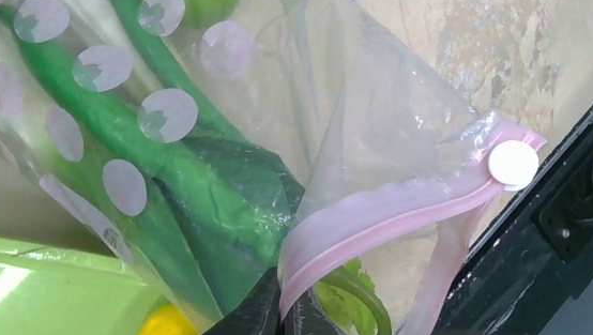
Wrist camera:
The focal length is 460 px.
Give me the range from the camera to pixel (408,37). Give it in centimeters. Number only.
40.5

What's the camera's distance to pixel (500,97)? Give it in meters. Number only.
0.440

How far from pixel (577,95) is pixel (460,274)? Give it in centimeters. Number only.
22.6

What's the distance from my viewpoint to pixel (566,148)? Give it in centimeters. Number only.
46.8

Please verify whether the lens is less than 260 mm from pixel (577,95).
no

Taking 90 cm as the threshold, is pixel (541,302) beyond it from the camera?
no

